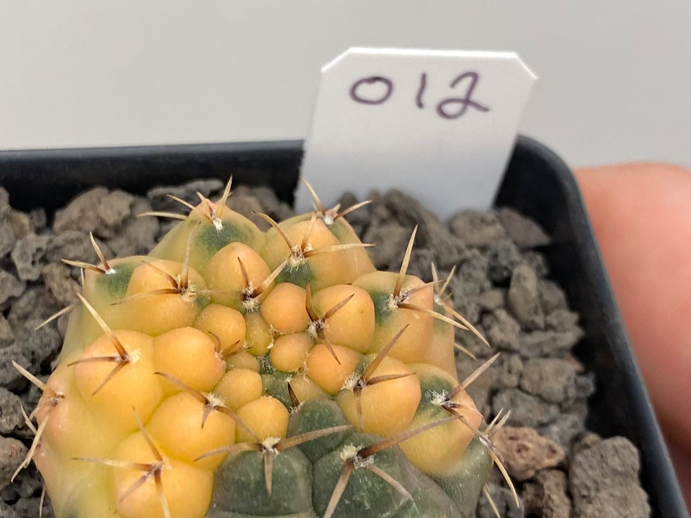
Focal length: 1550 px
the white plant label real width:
0.023 m
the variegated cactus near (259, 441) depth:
0.127 m
